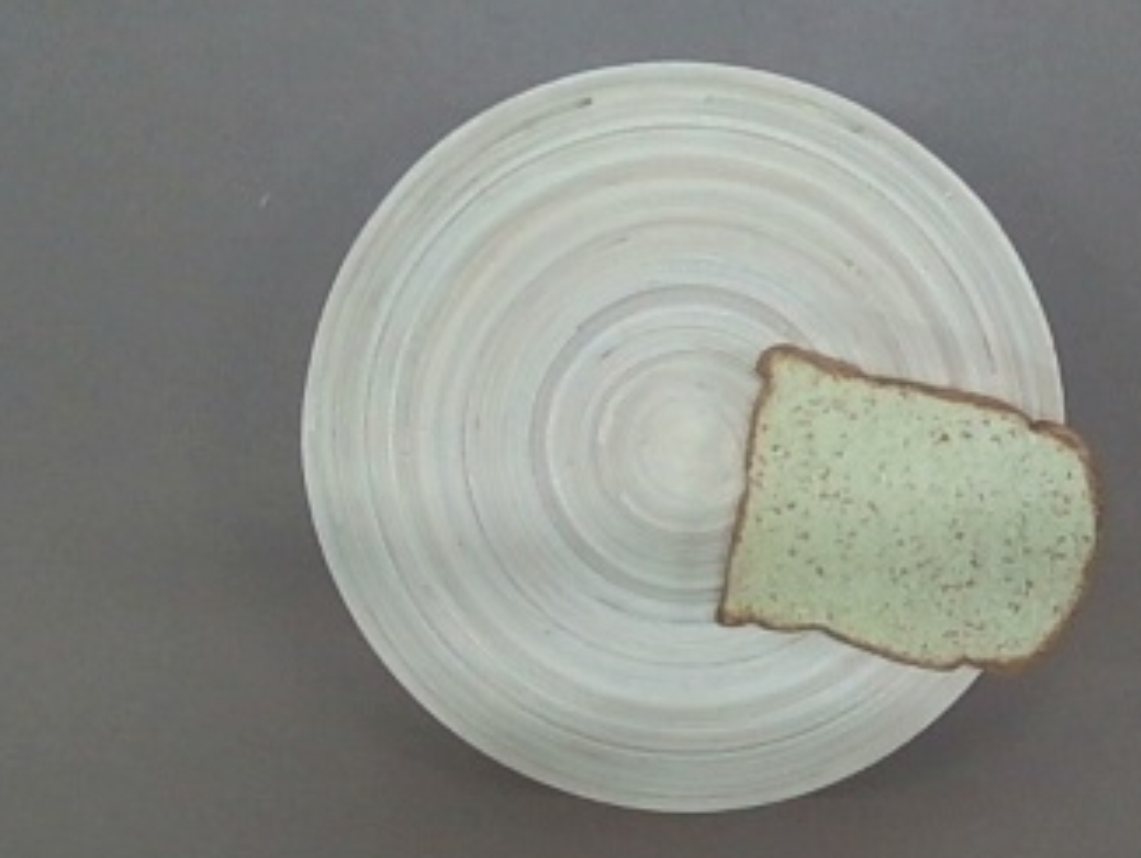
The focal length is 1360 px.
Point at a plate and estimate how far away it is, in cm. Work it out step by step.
Position in the image: (677, 432)
Edge pixels: (552, 785), (787, 77)
Size in the image = sqrt((787 - 552)^2 + (785 - 77)^2) = 746 px
True size ≈ 29.8 cm
Distance from the camera = focal length * true size / size in the image = 1360 * 29.8 / 746 = 54.3 cm
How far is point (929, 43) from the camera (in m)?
0.540
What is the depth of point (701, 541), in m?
0.573
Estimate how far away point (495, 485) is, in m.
0.561
